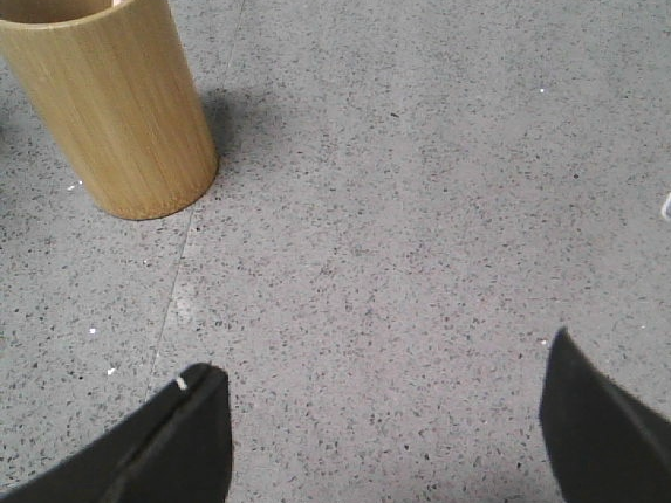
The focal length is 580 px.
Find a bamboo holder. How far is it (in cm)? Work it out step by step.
Location: (102, 71)
Opposite edges: (37, 112), (186, 64)
Size in pixels = sqrt((186 - 37)^2 + (112 - 64)^2) = 157 px
Real size ≈ 7.6 cm
Distance = focal length * real size / size in pixels = 580 * 7.6 / 157 = 28.1 cm
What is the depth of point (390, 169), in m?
0.370
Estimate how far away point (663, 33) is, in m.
0.448
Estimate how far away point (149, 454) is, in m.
0.081
